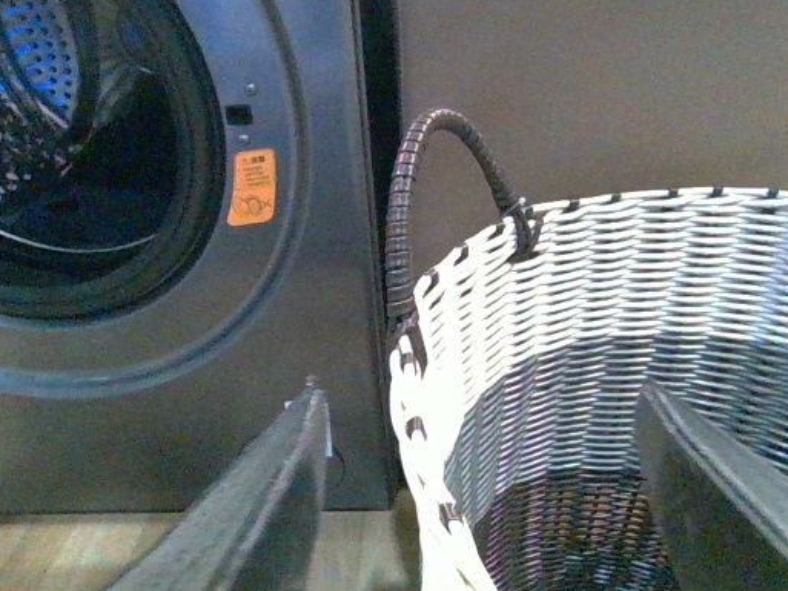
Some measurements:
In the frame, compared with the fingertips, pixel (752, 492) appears lower.
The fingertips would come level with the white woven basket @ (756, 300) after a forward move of 299 mm.
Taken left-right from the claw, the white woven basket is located 242 mm right.
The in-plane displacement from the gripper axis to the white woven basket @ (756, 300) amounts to 242 mm right and 180 mm down.
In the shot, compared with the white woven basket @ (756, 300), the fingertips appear lower.
